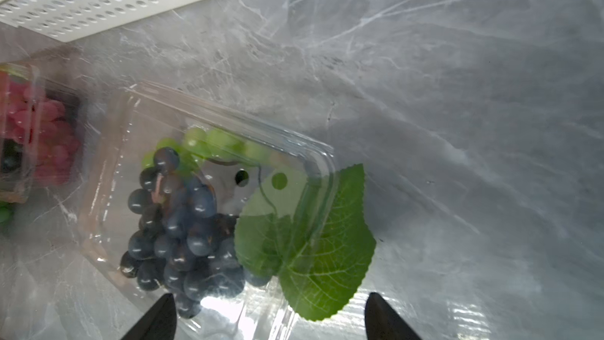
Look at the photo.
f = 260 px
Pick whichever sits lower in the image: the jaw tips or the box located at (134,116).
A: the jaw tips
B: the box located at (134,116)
A
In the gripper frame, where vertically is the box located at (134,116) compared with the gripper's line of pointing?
4 mm up.
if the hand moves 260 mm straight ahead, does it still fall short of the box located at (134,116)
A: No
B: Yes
A
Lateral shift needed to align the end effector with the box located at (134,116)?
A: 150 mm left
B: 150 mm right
A
